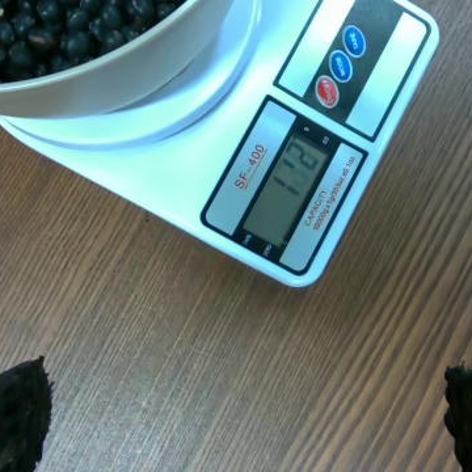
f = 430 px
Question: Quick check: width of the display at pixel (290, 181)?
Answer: 0.020 m

